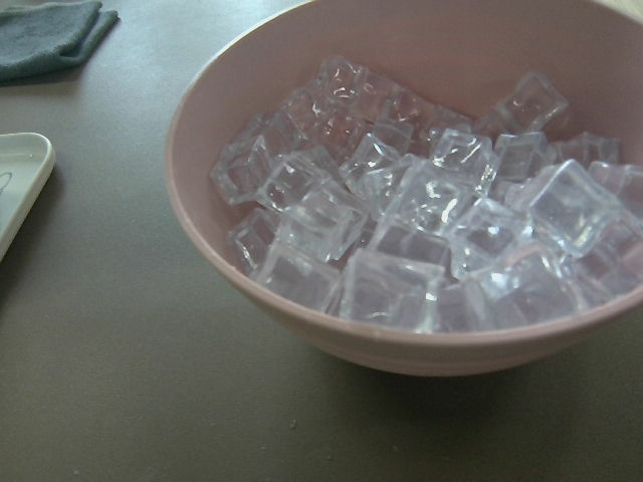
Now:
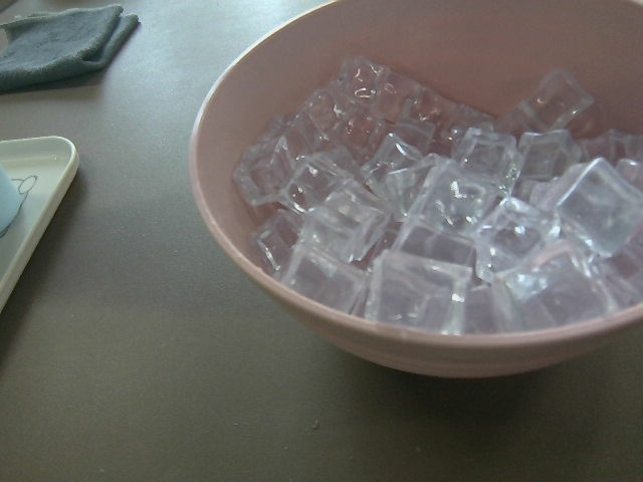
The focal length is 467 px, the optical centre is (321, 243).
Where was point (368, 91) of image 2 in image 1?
[347, 91]
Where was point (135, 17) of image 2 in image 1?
[114, 13]
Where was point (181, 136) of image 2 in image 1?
[160, 133]
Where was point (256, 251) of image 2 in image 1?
[233, 250]
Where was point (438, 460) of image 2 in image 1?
[415, 458]
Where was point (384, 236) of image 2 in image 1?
[361, 235]
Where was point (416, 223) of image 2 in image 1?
[392, 223]
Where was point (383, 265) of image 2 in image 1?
[356, 264]
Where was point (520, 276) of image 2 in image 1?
[493, 275]
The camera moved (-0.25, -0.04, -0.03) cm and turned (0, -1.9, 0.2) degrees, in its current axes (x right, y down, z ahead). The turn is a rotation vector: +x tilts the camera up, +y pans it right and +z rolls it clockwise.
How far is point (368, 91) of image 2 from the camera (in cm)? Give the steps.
Match in image 1: (347, 91)
Lens distortion: small
Without the rotation = (347, 91) rotated by (0, 1.9, -0.2) degrees = (362, 91)
Shift in x = 362 - 368 = -6 px, too small to triangulate
Estimated depth ≈ 24.5 cm
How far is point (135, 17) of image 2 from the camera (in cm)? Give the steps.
Match in image 1: (114, 13)
Lens distortion: small
Without the rotation = (114, 13) rotated by (0, 1.9, -0.2) degrees = (131, 17)
Shift in x = 131 - 135 = -4 px, too small to triangulate
Estimated depth ≈ 48.4 cm
